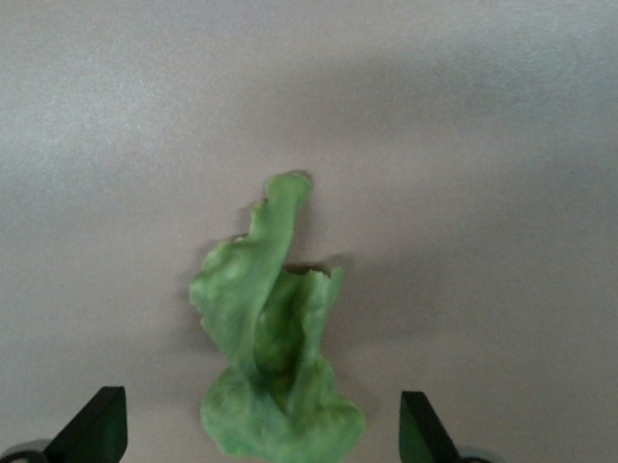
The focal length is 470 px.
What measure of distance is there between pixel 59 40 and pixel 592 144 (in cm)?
21.3

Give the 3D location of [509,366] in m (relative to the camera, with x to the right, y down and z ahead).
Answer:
(0.092, 0.062, 0.216)

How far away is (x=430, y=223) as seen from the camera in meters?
0.20

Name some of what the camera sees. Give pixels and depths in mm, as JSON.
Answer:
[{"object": "lettuce", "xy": [271, 341], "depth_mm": 184}]

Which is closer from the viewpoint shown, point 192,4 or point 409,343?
point 192,4

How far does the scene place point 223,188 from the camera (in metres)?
0.19

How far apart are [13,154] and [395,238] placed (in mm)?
159

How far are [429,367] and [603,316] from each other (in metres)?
0.08

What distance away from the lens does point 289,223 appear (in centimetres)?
18.1

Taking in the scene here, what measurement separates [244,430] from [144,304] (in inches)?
2.70

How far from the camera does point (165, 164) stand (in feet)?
0.61

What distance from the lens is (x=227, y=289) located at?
0.578 ft

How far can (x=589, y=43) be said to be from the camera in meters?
0.18

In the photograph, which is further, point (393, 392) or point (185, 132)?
point (393, 392)

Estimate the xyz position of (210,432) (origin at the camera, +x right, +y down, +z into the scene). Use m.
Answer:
(-0.043, 0.088, 0.199)

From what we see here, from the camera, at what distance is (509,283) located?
20.6cm

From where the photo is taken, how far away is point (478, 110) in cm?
18.6

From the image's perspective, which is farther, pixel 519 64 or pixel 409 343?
pixel 409 343
